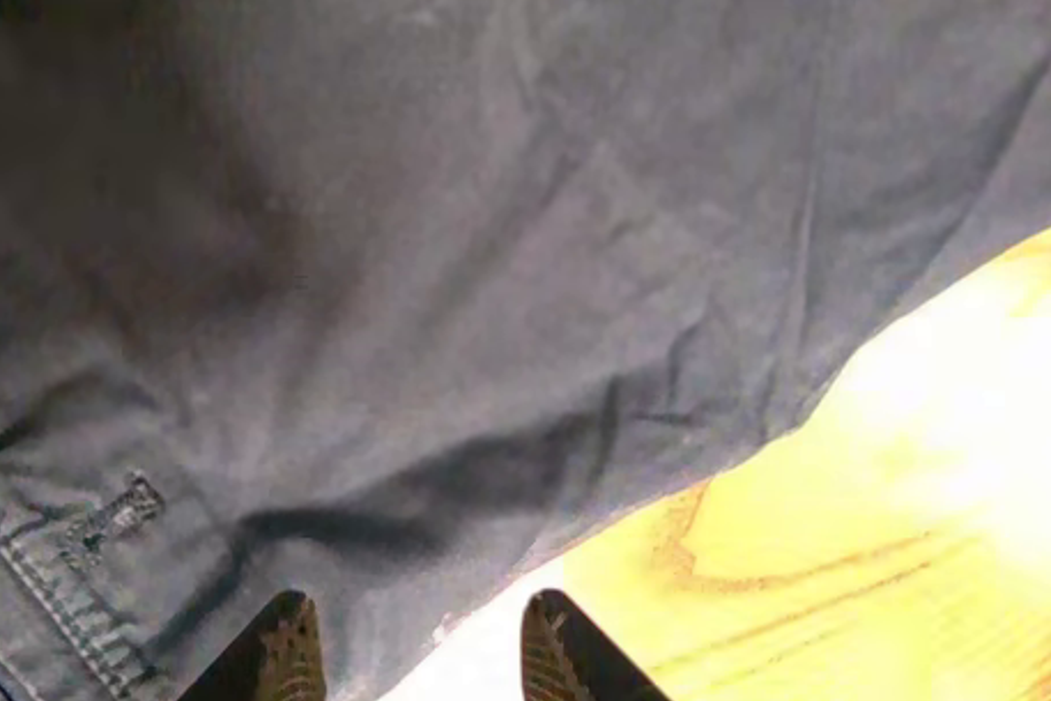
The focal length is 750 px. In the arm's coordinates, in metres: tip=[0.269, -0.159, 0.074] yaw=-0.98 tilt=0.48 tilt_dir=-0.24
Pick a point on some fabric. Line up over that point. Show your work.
Fabric: pixel (256, 272)
Where the gripper would land: (286, 460)
Error right in the image ~ -0.006 m
Error up in the image ~ 0.044 m
Image right, in the arm's axes = (cos(yaw), sin(yaw)) = (cos(-0.98), sin(-0.98)) = (0.557, -0.830)
Image up, in the arm's axes = (-sin(yaw), cos(yaw)) = (0.830, 0.557)
Move = error right * image right + error up * image up = -0.006 * (0.557, -0.830) + 0.044 * (0.830, 0.557) = (0.033, 0.029) m
New position = tip + move = (0.269, -0.159) + (0.033, 0.029) = (0.302, -0.130) m
Length of the move = sqrt(0.033**2 + 0.029**2) = 0.044 m
Lined up before moving (within 0.02 m)? 0.044 >= 0.02, so no
